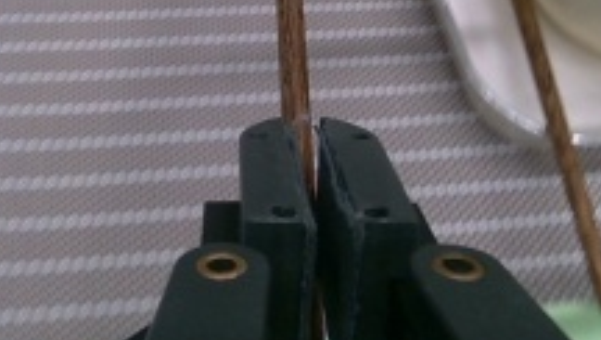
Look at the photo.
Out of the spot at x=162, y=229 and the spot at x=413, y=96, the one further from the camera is the spot at x=413, y=96.
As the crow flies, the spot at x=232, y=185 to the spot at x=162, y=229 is 0.025 m.
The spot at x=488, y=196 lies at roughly 0.191 m from the camera.
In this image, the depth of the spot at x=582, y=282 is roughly 0.182 m.
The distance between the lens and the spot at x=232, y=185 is 0.178 m.
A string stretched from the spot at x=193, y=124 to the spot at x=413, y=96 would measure 0.074 m.
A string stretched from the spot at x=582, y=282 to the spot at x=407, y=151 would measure 0.061 m.
